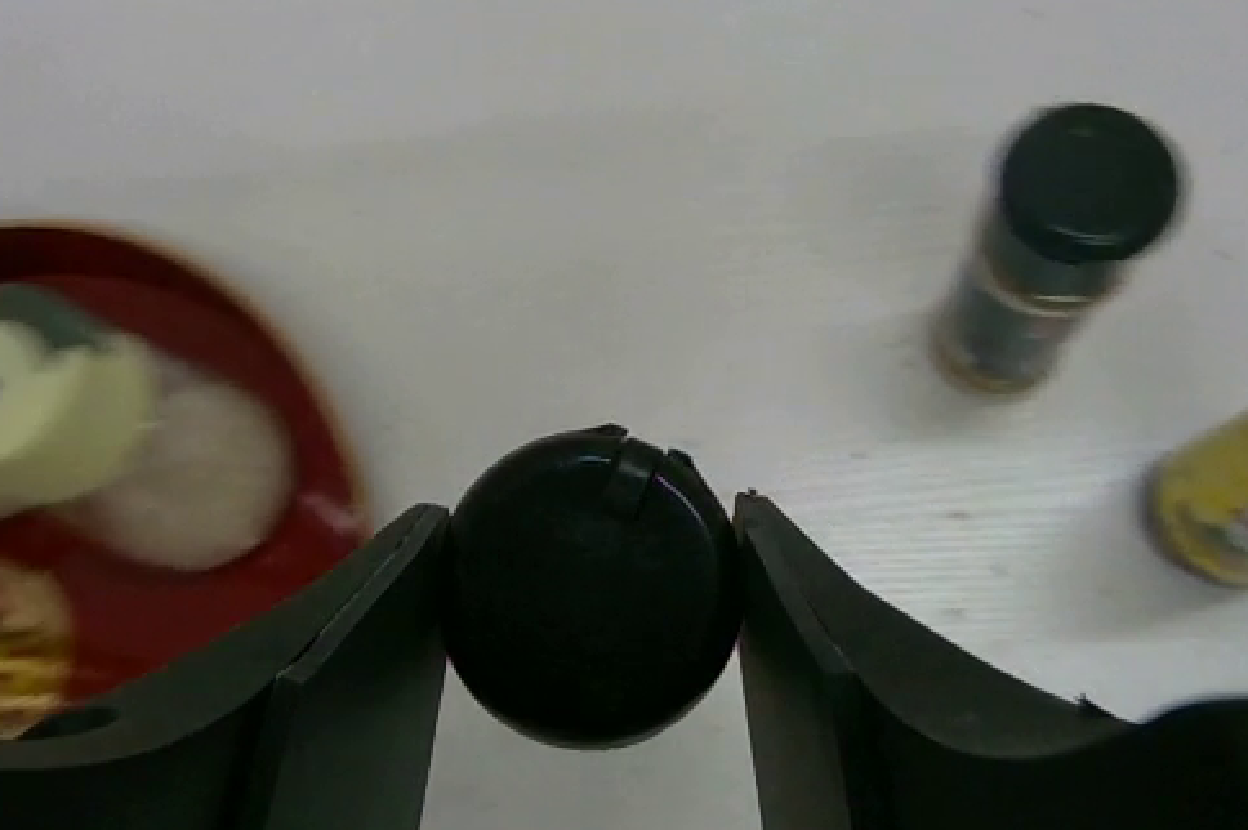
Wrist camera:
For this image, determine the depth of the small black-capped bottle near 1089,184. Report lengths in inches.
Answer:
approx. 8.8 inches
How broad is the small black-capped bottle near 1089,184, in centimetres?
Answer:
approx. 3.4 centimetres
